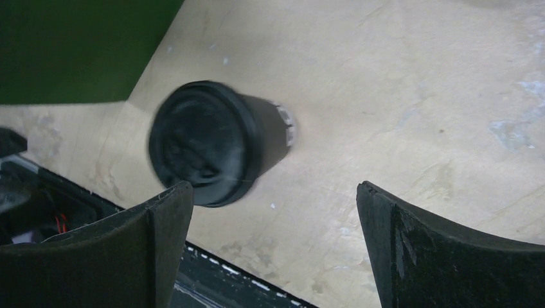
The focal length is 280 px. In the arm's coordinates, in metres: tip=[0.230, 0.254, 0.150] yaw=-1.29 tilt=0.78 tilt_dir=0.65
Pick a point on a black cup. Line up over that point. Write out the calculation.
Black cup: pixel (222, 135)
Where the gripper would land: (323, 149)
Gap right in the picture ≈ -0.044 m
Gap up in the picture ≈ 0.024 m
Picture right, in the arm's axes = (cos(yaw), sin(yaw)) = (cos(-1.29), sin(-1.29)) = (0.277, -0.961)
Picture up, in the arm's axes = (-sin(yaw), cos(yaw)) = (0.961, 0.277)
Move = gap right × picture right + gap up × picture up = -0.044 × (0.277, -0.961) + 0.024 × (0.961, 0.277) = (0.011, 0.049) m
Target = tip + move = (0.230, 0.254) + (0.011, 0.049) = (0.241, 0.303) m
Distance to move = √(0.011² + 0.049²) = 0.050 m
Lined up to begin with (within 0.02 m)? 0.050 ≥ 0.02, so no
